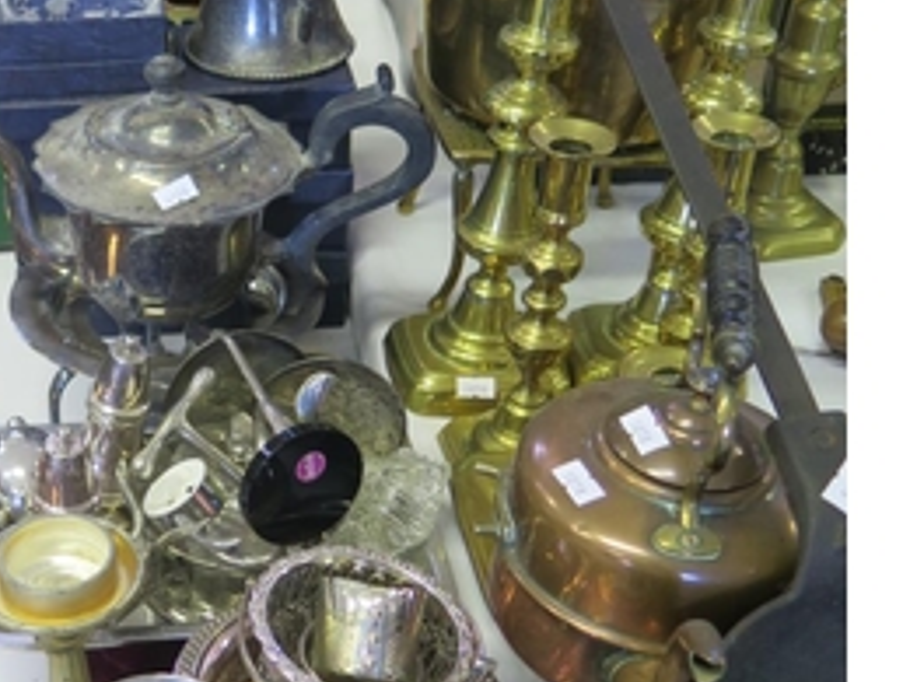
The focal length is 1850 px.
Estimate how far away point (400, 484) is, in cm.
106.8
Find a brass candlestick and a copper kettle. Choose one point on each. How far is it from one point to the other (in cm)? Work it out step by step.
Brass candlestick: pixel (498, 208), depth ≈ 108.8 cm
Copper kettle: pixel (642, 512), depth ≈ 88.4 cm
Gap in the image plane ≈ 17.6 cm
Depth gap = 108.8 - 88.4 = 20.4 cm
Distance = sqrt(gap in the image plane^2 + depth gap^2) = sqrt(17.6^2 + 20.4^2) = 26.9 cm
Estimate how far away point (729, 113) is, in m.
1.022
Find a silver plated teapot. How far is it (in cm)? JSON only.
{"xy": [187, 204], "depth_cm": 103.1}
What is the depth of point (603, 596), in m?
0.887
